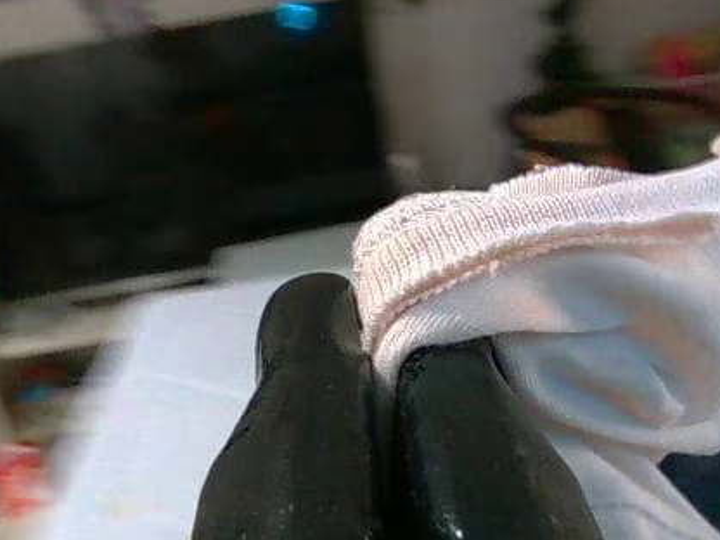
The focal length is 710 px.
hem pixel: x=542, y=234
